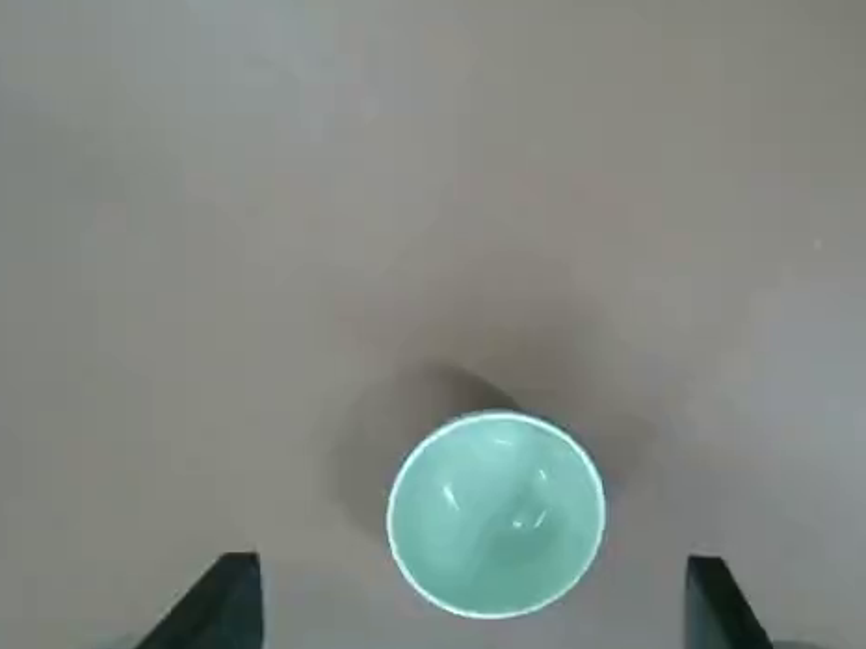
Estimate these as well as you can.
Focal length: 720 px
Relative to the camera, the small mint-green bowl at (498, 516) sits at a depth of 43.9 cm.
